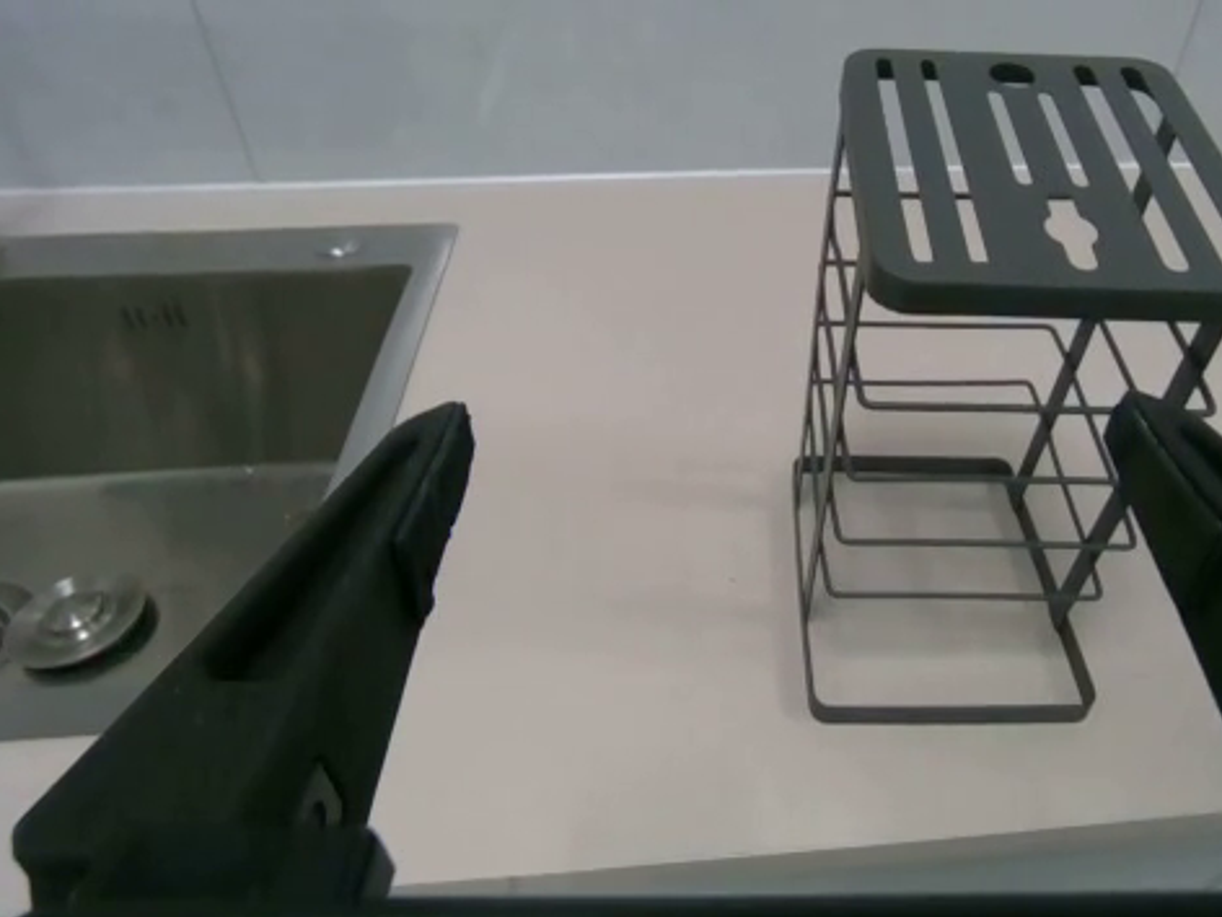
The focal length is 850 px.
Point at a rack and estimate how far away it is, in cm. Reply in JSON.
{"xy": [1044, 247], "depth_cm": 22.4}
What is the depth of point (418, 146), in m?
0.679
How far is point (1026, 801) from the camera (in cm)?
31.8
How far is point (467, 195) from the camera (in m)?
0.674
